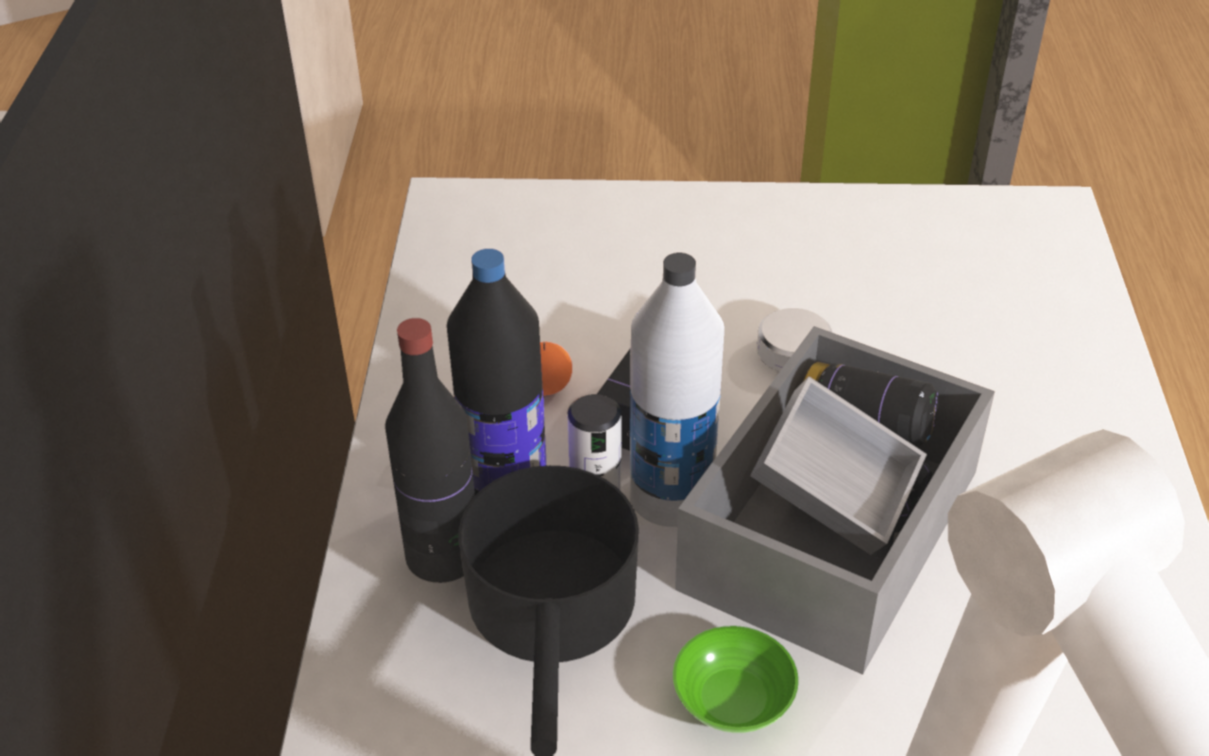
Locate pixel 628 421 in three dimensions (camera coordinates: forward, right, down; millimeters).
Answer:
(1562, 26, 47)

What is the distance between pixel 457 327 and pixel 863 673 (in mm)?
499

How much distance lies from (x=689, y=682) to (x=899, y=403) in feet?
1.14

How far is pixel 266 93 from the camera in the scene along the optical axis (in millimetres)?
1749

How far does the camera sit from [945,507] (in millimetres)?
1460

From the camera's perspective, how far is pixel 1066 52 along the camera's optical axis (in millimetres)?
3497

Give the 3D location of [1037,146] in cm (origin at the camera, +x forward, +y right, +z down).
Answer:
(320.9, 94.5, -50.4)

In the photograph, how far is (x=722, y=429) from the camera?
1.61 meters

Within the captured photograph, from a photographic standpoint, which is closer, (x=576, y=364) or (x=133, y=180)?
(x=133, y=180)

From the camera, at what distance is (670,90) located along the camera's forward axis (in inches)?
133.47

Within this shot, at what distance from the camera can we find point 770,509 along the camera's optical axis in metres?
1.52

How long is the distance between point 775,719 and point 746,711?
4.8 centimetres

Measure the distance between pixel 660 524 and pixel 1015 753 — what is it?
0.70 meters

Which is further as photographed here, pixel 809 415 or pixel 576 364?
pixel 576 364

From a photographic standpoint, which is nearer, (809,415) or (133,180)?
(133,180)

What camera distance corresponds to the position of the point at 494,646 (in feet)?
4.60

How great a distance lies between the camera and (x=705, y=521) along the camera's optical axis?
4.462 feet
